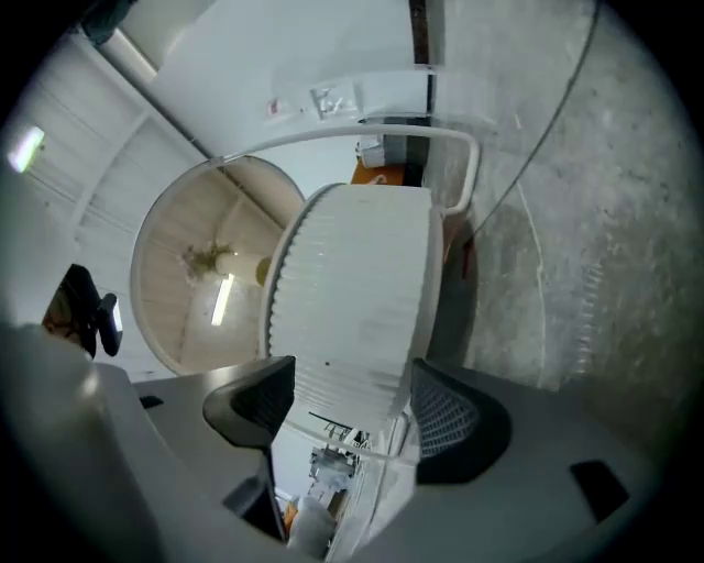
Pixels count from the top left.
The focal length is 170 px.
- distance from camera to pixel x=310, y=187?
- Pixel x=310, y=187 sits about 208.0 cm away.
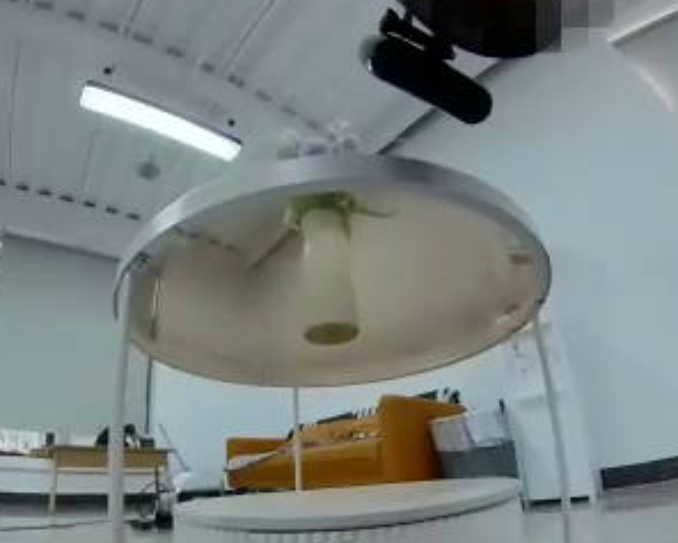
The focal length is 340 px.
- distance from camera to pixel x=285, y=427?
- Pixel x=285, y=427 sits about 281.3 cm away.
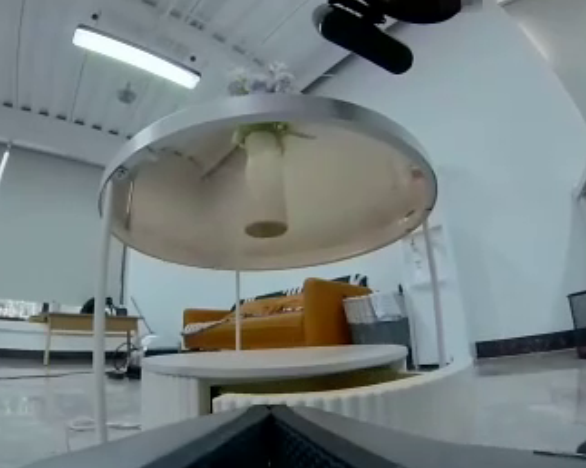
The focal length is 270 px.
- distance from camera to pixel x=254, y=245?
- Pixel x=254, y=245 sits about 55.4 cm away.
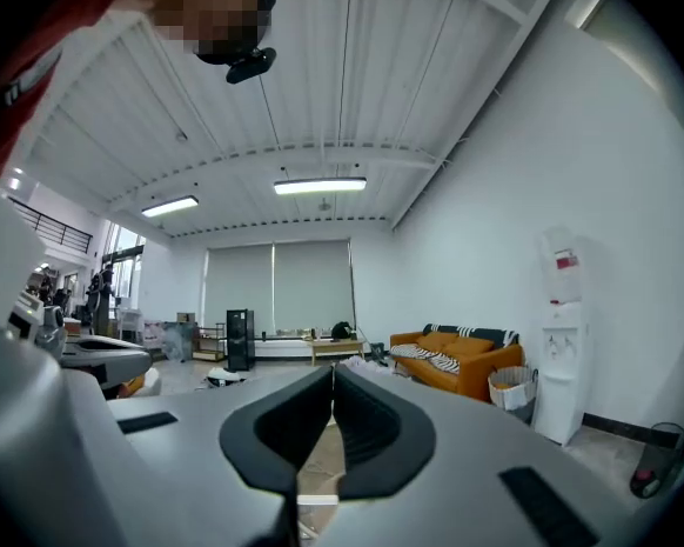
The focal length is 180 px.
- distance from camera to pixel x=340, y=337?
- Pixel x=340, y=337 sits about 325.2 cm away.
